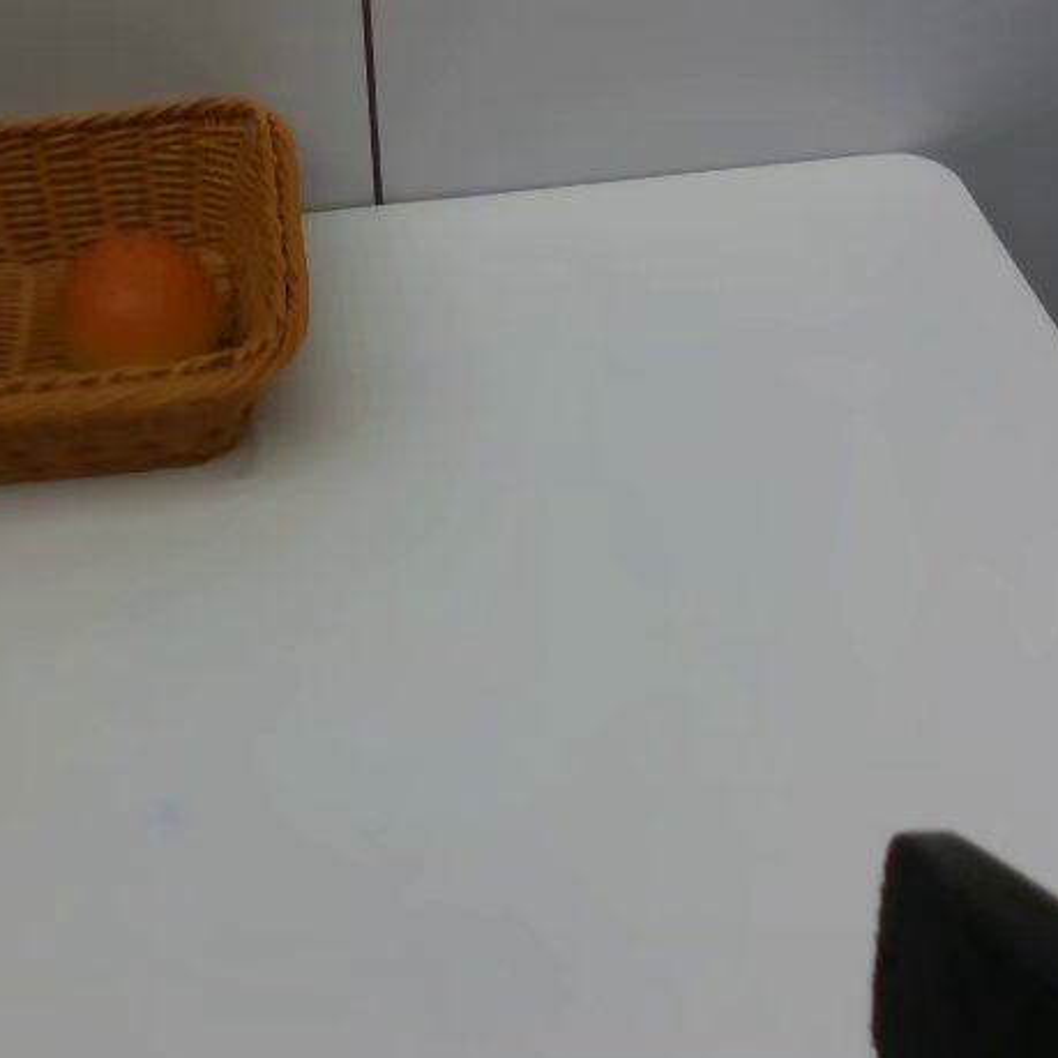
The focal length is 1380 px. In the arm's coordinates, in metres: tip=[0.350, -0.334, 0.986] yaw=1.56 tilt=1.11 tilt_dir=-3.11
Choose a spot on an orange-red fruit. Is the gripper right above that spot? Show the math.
Orange-red fruit: pixel (144, 305)
Spot straight below the gripper: below the picture
Gap right in the picture ≈ -0.102 m
Gap up in the picture ≈ 0.376 m
Picture right, in the arm's axes = (cos(yaw), sin(yaw)) = (cos(1.56), sin(1.56)) = (0.011, 1.000)
Picture up, in the arm's axes = (-sin(yaw), cos(yaw)) = (-1.000, 0.011)
Move = gap right * picture right + gap up * picture up = -0.102 * (0.011, 1.000) + 0.376 * (-1.000, 0.011) = (-0.377, -0.098) m
Goal = tip + move = (0.350, -0.334) + (-0.377, -0.098) = (-0.027, -0.432) m
Length of the move = sqrt((-0.377)^2 + (-0.098)^2) = 0.390 m
Lined up (within 0.02 m)? 0.390 >= 0.02, so no
